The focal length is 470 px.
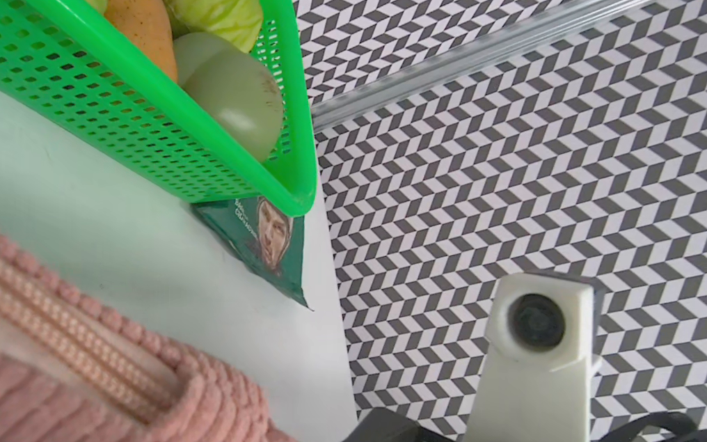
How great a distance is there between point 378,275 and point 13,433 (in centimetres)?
80.4

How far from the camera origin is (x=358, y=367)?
866 mm

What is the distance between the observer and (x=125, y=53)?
0.630 ft

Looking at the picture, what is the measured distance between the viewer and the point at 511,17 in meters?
0.819

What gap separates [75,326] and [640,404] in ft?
2.756

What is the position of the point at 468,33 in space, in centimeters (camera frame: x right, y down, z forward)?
(17.4, -28.1, 82.7)

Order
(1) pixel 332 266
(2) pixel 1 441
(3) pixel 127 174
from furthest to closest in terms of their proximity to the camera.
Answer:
1. (1) pixel 332 266
2. (3) pixel 127 174
3. (2) pixel 1 441

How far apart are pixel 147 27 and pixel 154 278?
6.37 inches

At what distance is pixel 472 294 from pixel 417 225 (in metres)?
0.137

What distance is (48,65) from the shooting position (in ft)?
0.662

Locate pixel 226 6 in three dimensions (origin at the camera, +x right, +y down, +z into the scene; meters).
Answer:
(-0.095, -0.149, 0.342)

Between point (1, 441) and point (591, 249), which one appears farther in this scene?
point (591, 249)

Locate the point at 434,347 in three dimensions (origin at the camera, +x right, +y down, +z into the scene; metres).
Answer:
(0.128, 0.203, 0.831)

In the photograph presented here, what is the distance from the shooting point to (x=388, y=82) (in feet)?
2.839

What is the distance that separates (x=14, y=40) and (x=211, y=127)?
104 mm

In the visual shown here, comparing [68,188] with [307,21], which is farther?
[307,21]

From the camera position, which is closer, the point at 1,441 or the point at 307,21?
the point at 1,441

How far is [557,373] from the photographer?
19.0 cm

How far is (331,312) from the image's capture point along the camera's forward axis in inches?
29.16

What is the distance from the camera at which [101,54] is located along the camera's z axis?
7.30 inches

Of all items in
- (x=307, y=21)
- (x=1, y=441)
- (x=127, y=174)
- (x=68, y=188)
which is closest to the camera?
(x=1, y=441)

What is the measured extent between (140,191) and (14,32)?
0.535 ft

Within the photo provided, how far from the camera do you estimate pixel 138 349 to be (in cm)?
8.0
